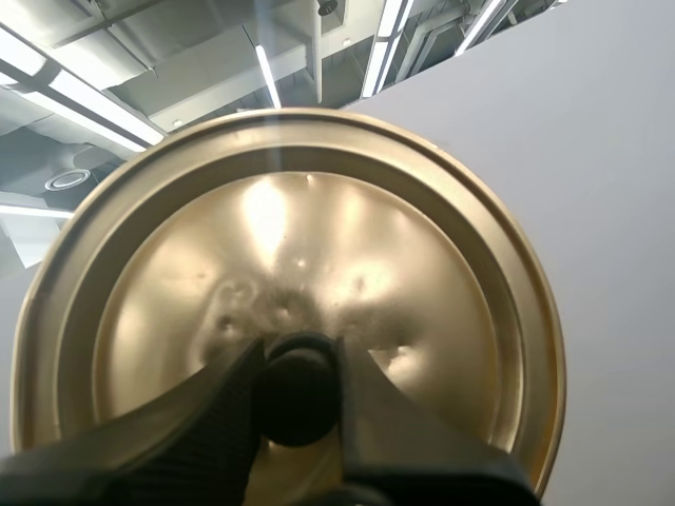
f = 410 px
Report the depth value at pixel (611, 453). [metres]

0.429 metres, roughly.

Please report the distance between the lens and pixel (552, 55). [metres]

Pixel (552, 55) sits about 0.452 metres away.

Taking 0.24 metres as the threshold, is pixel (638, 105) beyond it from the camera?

yep

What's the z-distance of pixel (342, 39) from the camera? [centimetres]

Around 306.5 centimetres.

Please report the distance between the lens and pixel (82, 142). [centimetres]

It's about 256.1 centimetres away.

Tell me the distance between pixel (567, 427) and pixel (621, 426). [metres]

0.060 metres or so.

